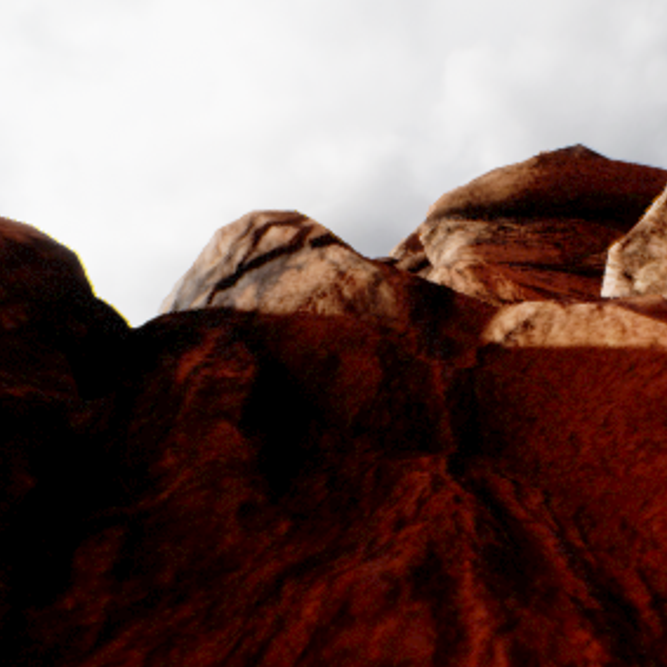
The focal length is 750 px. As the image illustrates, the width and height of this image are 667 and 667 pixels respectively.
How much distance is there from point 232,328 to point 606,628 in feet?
14.3

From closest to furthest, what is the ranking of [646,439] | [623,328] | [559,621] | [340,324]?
1. [559,621]
2. [646,439]
3. [623,328]
4. [340,324]

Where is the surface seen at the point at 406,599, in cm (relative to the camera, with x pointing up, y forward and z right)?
(-117, 321, 32)

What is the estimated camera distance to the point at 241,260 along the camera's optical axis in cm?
837

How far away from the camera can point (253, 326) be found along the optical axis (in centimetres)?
717

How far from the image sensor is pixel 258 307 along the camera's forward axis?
7.48 meters

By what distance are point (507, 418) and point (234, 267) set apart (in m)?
4.13

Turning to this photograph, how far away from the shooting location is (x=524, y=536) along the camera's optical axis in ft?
12.0

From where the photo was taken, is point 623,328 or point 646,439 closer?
point 646,439

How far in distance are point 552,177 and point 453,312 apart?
11137 millimetres

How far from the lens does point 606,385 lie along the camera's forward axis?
487cm

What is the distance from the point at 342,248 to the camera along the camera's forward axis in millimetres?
7764

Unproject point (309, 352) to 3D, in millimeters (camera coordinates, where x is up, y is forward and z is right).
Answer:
(-177, 6480, -147)

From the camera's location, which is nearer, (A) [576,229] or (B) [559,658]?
(B) [559,658]

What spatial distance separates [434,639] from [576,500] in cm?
156

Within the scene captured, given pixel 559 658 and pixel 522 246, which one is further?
pixel 522 246

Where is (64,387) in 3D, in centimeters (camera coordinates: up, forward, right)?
(-42, 578, -180)

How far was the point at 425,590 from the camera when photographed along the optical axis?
10.7 ft

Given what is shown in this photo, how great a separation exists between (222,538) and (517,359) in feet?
8.45

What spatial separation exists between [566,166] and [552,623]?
1529 centimetres

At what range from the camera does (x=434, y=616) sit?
123 inches

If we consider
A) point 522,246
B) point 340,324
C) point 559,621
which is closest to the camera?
point 559,621

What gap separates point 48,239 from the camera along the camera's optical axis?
7217 millimetres
